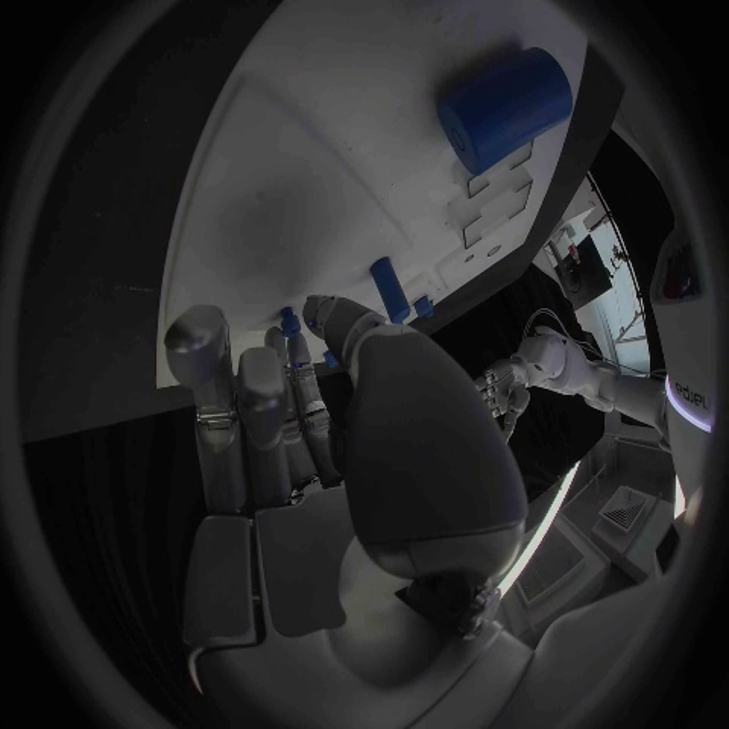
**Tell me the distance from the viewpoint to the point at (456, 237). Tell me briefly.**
About 176 mm.

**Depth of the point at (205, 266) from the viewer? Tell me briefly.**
70 mm or so.

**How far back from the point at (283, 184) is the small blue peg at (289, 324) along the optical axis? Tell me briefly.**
73 mm behind.

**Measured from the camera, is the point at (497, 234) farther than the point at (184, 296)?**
Yes.

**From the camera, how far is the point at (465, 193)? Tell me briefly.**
It's roughly 106 mm from the lens.

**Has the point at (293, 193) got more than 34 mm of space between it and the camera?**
Yes.

